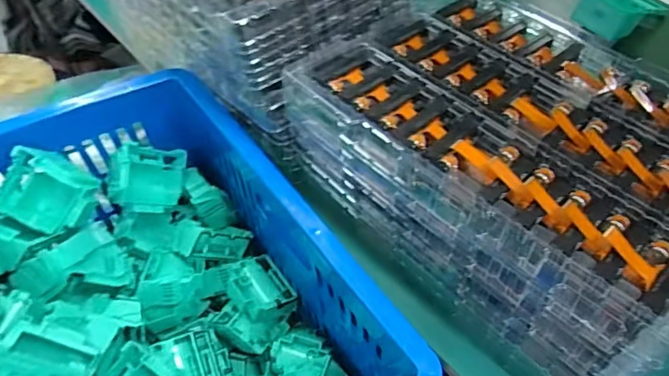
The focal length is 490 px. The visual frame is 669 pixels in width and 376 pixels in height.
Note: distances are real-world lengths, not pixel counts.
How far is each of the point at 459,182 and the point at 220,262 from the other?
404 mm

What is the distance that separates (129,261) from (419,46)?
0.420m

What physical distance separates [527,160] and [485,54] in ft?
0.492

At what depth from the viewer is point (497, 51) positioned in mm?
490

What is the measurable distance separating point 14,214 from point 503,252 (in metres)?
0.523

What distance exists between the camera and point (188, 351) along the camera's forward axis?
0.569 m

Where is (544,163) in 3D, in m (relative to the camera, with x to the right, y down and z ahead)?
(0.169, -0.020, 0.380)

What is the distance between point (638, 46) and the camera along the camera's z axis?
784 mm

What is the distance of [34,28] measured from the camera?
6.073 ft

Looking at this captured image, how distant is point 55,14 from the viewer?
1.744 m

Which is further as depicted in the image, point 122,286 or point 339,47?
point 122,286

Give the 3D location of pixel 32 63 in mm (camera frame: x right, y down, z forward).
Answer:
(-696, -285, 1333)

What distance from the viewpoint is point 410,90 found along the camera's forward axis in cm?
45.0

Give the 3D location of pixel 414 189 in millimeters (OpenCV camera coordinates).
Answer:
(66, 2, 394)

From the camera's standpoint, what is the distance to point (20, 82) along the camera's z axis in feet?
4.222

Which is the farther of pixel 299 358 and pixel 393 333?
pixel 299 358

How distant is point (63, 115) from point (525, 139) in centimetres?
49.5

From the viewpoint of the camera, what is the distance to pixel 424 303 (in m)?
0.470

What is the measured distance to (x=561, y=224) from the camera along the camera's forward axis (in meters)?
0.339

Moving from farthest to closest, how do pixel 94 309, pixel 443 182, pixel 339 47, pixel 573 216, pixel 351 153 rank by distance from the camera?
pixel 94 309 → pixel 339 47 → pixel 351 153 → pixel 443 182 → pixel 573 216

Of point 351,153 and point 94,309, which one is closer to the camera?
point 351,153

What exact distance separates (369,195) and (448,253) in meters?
0.098

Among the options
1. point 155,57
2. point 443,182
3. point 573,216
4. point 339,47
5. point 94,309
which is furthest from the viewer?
point 155,57
